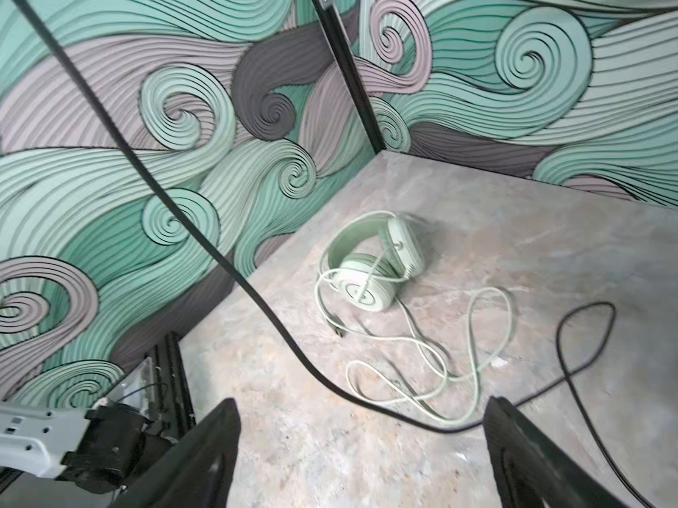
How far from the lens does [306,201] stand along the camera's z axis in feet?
2.697

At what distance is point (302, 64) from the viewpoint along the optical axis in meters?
0.685

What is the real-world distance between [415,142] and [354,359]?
0.542 m

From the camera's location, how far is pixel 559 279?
0.375 metres

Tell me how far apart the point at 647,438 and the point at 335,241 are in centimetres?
49.4

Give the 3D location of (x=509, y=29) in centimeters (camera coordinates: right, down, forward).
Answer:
(25.6, -31.5, 40.3)

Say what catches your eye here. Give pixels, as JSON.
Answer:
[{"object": "black cable", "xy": [207, 246]}]

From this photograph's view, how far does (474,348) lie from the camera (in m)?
0.376

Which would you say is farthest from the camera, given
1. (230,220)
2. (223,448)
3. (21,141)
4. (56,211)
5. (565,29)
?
(230,220)

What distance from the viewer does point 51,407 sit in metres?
0.686

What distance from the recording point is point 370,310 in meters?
0.481

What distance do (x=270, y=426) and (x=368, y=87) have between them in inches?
29.23

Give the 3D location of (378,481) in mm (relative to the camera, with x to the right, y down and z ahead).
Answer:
(48, 254, 341)

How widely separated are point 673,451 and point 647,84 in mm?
383

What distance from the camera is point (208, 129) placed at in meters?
0.641

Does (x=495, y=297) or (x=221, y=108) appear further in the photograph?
(x=221, y=108)

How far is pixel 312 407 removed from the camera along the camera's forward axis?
17.39 inches
